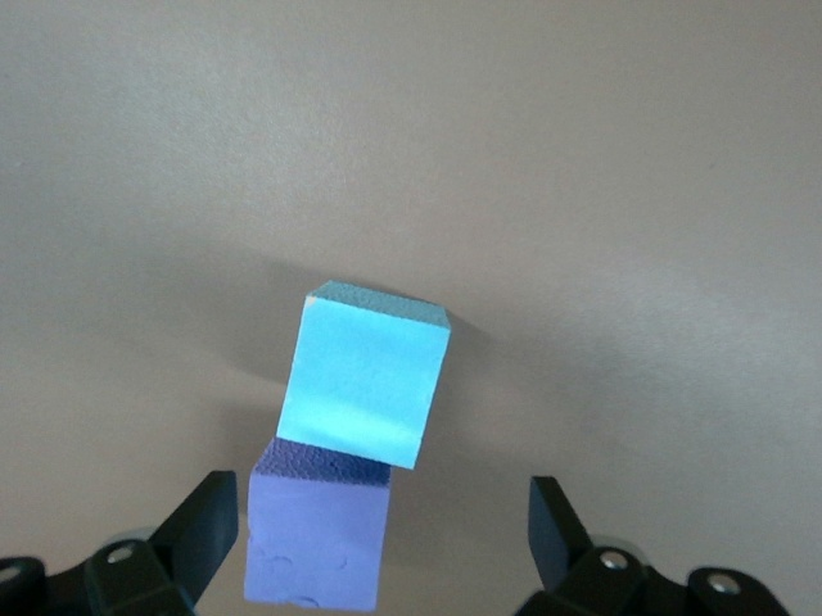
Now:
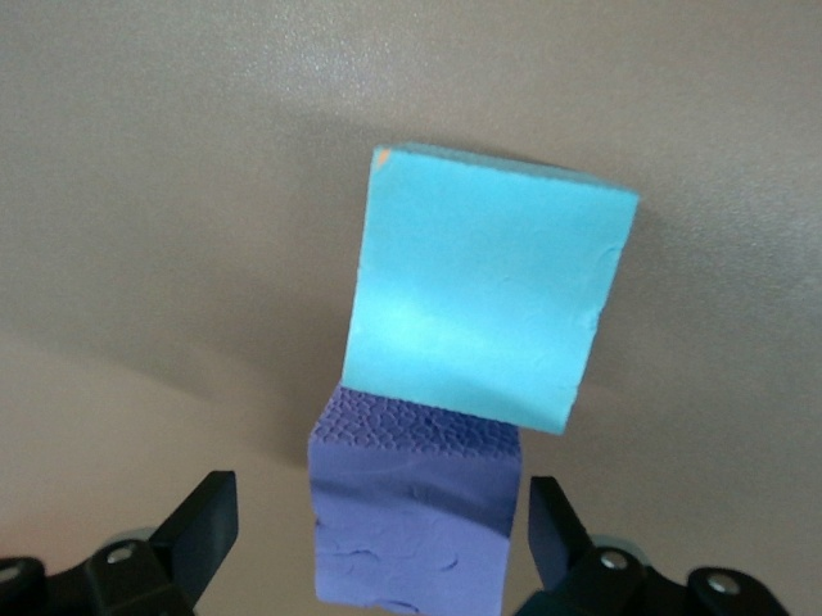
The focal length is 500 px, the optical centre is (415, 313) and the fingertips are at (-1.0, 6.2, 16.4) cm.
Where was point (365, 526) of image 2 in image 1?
[284, 537]
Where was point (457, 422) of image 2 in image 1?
[350, 465]
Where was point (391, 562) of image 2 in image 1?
[300, 565]
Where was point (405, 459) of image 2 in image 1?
[315, 487]
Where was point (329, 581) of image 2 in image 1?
[254, 583]
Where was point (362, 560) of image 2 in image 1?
[280, 564]
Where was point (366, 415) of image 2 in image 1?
[291, 459]
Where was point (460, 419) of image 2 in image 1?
[352, 461]
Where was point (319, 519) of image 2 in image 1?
[252, 532]
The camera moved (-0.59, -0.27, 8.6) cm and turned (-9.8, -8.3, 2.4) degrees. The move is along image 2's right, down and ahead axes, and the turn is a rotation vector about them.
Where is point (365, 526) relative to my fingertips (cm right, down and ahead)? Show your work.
Same point in image 1: (284, 537)
Lens distortion: small
Without the rotation = (284, 537) rotated by (9.8, 8.3, -2.4) degrees = (371, 440)
Shift in y = 440 − 526 = -86 px
Pixels from centre = 440 − 313 = 127 px
Depth = (focal length × move down − pixels from centre × move ahead) / shift = (500 × (-0.27) − 127 × 8.6) / (-86) = (-135 − 1092.2) / (-86) = -1227.2 / (-86) = 14.3 cm
Right of the camera = (x − centre x) × depth / focal length = (365 − 415) × 14.3 / 500 = -1.4 cm
Down from the camera = (y − centre y) × depth / focal length = (526 − 313) × 14.3 / 500 = 6.1 cm
Offset = (right, down, depth) − fingertips = (-1.4, 6.1, 14.3) − (-1.0, 6.2, 16.4) = (-0.4, -0.1, -2.1) cm
If I closed now, would that point be between the fingertips? yes
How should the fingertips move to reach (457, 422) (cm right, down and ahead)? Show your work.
Same point in image 1: (350, 465)
Lens distortion: small
Without the rotation = (350, 465) rotated by (9.8, 8.3, -2.4) degrees = (428, 375)
Shift in y = 375 − 422 = -47 px
Pixels from centre = 375 − 313 = 62 px
Depth = (focal length × move down − pixels from centre × move ahead) / shift = (500 × (-0.27) − 62 × 8.6) / (-47) = (-135 − 533.2) / (-47) = -668.2 / (-47) = 14.2 cm
Right of the camera = (x − centre x) × depth / focal length = (457 − 415) × 14.2 / 500 = 1.2 cm
Down from the camera = (y − centre y) × depth / focal length = (422 − 313) × 14.2 / 500 = 3.1 cm
Offset = (right, down, depth) − fingertips = (1.2, 3.1, 14.2) − (-1.0, 6.2, 16.4) = (2.2, -3.1, -2.2) cm
If I closed now, would that point be between the fingertips? no
